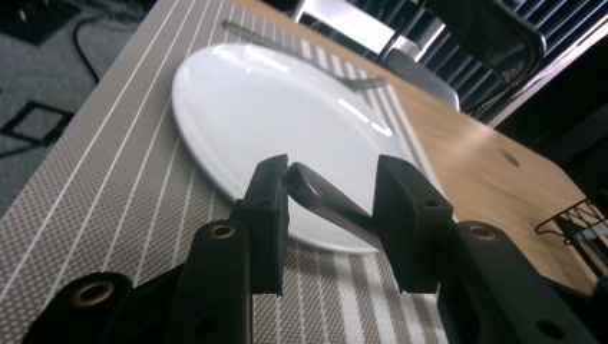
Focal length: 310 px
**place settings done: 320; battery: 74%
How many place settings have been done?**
320 place settings have been done.

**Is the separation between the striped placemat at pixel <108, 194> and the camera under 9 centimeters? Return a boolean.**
false

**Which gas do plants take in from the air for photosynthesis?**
Carbon dioxide.

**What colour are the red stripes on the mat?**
The stripes are white, not red.

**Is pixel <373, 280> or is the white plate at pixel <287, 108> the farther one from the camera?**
white plate at pixel <287, 108>

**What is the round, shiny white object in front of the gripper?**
It is a plate.

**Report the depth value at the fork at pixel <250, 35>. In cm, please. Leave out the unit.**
32.3

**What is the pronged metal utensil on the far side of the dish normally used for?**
It is normally used for picking up and eating food.

